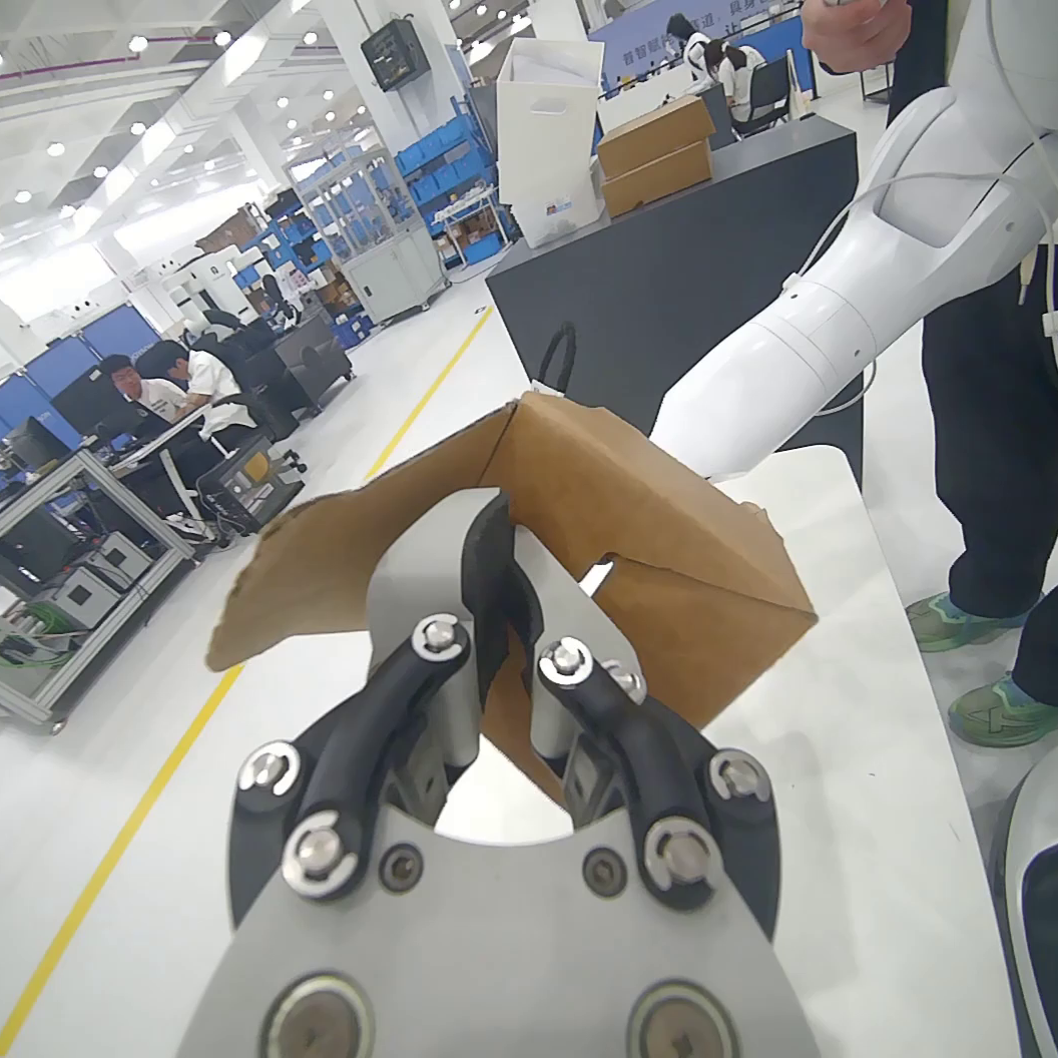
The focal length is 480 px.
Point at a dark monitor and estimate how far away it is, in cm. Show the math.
Pixel: (88, 402)
Opposite edges: (74, 381), (103, 420)
Size in the image = sqrt((103 - 74)^2 + (420 - 381)^2) = 49 px
Real size ≈ 24.1 cm
Depth = focal length * real size / size in the image = 480 * 24.1 / 49 = 236.1 cm
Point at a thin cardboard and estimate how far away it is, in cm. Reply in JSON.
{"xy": [702, 589], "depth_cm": 12.5}
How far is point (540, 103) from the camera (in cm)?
91.5
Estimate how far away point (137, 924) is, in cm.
127.8
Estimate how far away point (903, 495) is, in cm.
125.3
